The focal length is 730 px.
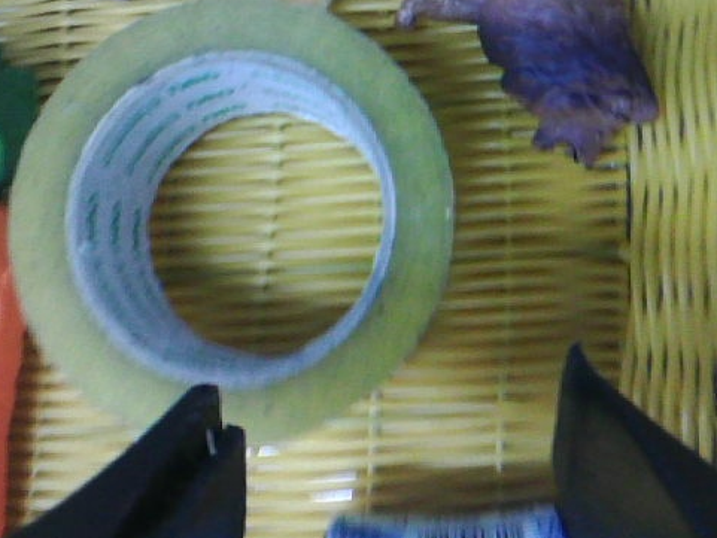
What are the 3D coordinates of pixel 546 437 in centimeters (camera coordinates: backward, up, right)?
(-22.3, -5.1, 5.7)

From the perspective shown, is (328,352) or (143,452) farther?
(328,352)

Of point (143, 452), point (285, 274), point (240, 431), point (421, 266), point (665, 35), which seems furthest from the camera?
point (285, 274)

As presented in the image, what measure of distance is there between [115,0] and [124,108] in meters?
0.073

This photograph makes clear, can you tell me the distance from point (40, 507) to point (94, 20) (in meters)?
0.156

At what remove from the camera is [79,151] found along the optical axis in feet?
0.615

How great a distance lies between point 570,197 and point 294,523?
0.431 ft

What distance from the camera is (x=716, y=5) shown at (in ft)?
0.613

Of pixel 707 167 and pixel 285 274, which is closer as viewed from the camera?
pixel 707 167

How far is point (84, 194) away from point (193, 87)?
0.040 m

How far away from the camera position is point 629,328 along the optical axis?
21.9 centimetres

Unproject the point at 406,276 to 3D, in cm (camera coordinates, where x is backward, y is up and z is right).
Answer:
(-18.0, -0.2, 1.2)

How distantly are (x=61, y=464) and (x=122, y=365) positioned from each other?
0.248ft

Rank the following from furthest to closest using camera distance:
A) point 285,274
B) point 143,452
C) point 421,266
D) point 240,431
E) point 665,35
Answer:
point 285,274 → point 665,35 → point 421,266 → point 240,431 → point 143,452

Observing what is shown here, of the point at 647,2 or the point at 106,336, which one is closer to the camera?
the point at 106,336

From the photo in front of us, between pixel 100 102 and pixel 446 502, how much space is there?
15.0 centimetres

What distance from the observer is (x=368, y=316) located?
0.590 ft

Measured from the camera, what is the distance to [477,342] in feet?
0.745

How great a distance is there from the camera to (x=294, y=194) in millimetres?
235

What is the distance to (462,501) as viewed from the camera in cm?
22.4

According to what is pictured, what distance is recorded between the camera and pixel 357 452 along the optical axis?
229mm

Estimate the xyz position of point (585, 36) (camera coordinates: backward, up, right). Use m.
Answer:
(-0.195, 0.063, 0.061)

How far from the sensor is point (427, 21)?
233 mm
